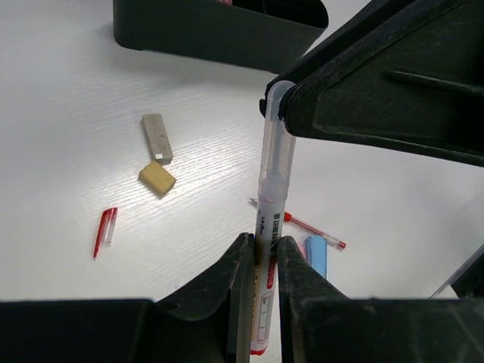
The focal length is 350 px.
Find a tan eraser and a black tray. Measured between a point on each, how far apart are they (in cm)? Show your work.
Tan eraser: at (157, 177), depth ~ 36.1 cm
Black tray: at (216, 34), depth ~ 39.6 cm
Difference in the image plane ~ 17.6 cm
Depth difference = 39.6 - 36.1 = 3.5 cm
Total distance = sqrt(difference in the image plane**2 + depth difference**2) = sqrt(17.6**2 + 3.5**2) = 17.9 cm
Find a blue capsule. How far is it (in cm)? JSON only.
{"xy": [315, 254], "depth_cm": 41.6}
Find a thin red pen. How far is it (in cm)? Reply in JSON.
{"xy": [316, 231], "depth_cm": 43.7}
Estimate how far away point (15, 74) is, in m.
0.341
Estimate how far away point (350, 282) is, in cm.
43.9
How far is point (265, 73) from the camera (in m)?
0.481
